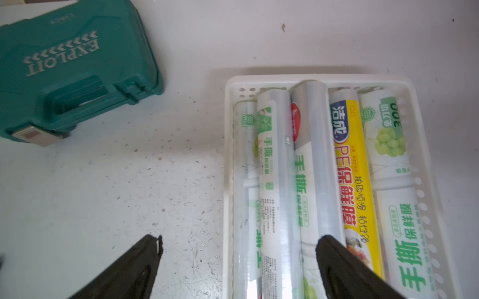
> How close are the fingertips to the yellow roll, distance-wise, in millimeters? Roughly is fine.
Approximately 176 millimetres.
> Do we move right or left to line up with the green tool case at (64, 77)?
Left, that's it.
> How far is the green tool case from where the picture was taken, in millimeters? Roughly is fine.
Roughly 257 millimetres from the viewpoint.
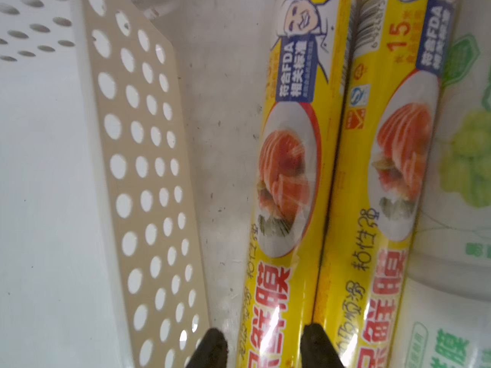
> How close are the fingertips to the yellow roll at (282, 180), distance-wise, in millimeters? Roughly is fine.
Approximately 65 millimetres.
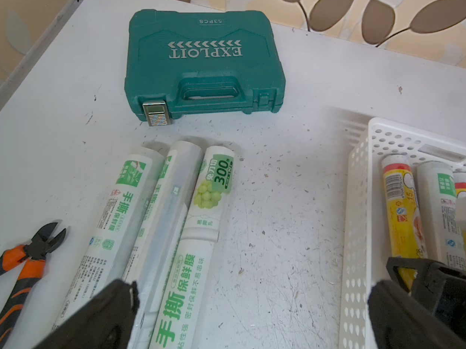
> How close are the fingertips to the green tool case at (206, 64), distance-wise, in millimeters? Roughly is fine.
Approximately 353 millimetres.
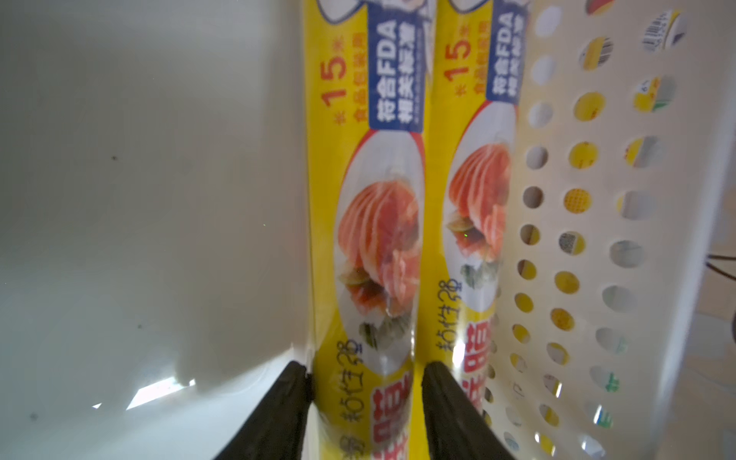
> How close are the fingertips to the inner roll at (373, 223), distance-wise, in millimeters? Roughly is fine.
Approximately 61 millimetres.
